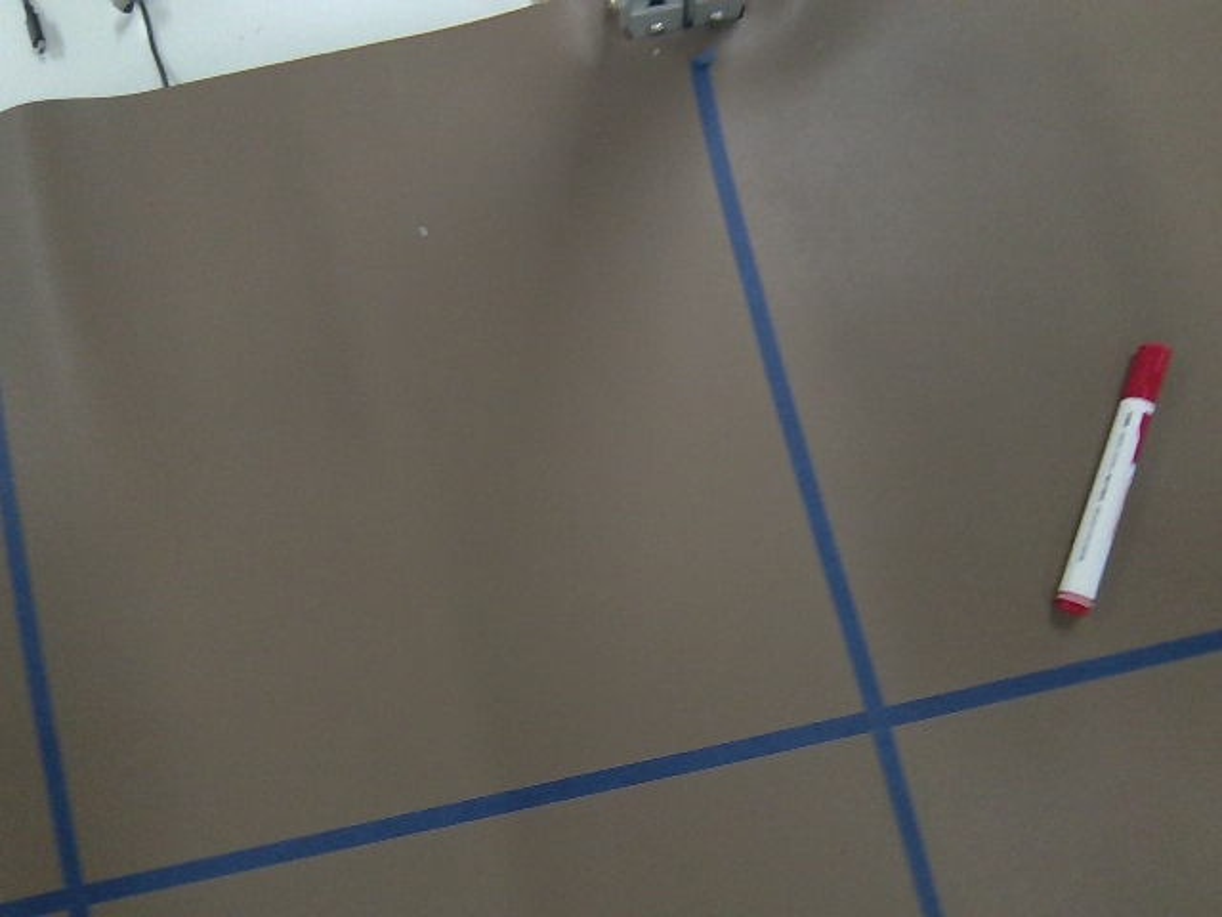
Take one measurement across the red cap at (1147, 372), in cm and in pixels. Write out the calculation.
Actual size ≈ 2.9 cm
Edge pixels: (1140, 397), (1156, 344)
Size in pixels = √((1156 − 1140)² + (397 − 344)²) = 55 px
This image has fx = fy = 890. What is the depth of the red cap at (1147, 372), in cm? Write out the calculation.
Depth = focal length × actual size ÷ size in pixels = 890 × 2.9 ÷ 55 = 46.9 cm
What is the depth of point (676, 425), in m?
0.454
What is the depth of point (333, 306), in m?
0.465
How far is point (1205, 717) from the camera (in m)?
0.432
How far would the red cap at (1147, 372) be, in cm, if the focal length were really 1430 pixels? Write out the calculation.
Depth = focal length × actual size ÷ size in pixels = 1430 × 2.9 ÷ 55 = 75.4 cm
